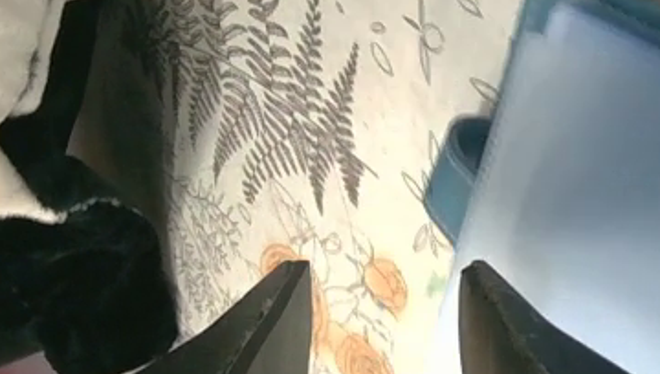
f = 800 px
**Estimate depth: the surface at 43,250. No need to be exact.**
Approx. 0.31 m

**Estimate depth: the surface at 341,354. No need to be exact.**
Approx. 0.27 m

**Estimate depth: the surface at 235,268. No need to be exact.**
Approx. 0.31 m

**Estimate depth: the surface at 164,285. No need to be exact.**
Approx. 0.37 m

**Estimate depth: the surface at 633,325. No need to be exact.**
Approx. 0.15 m

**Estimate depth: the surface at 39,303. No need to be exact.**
Approx. 0.34 m

